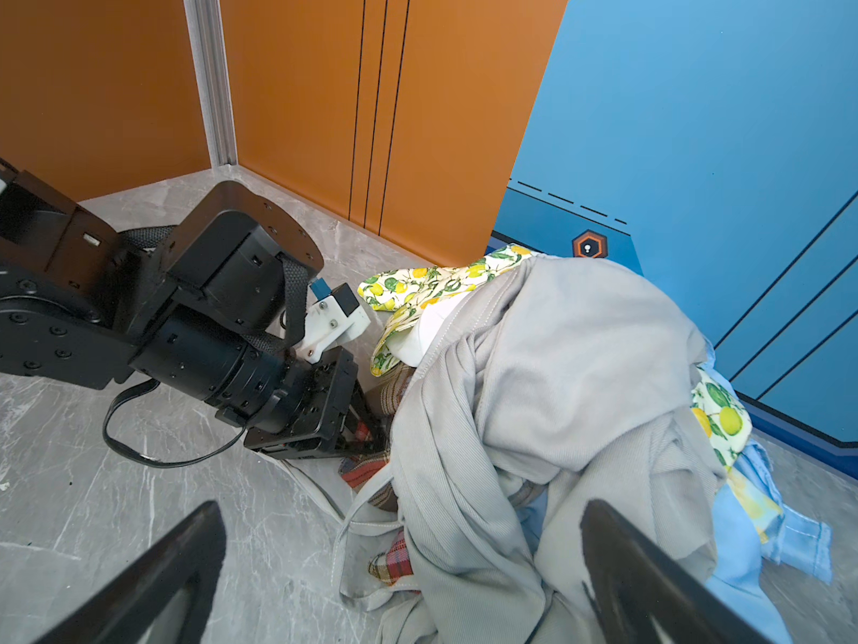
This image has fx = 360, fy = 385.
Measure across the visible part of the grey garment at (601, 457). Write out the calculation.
Physical size ~ 22.6 cm
Opposite edges: (392, 444), (719, 465)
Apparent size = sqrt((719 - 392)**2 + (465 - 444)**2) = 328 px
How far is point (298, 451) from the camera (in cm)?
27.6
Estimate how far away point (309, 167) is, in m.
0.72
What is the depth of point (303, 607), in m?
0.25
